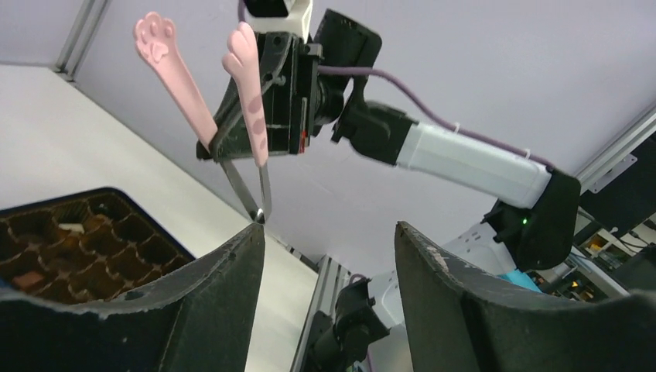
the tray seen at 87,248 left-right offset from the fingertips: Left by 28.5 cm.
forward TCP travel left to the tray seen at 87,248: 11.3 cm.
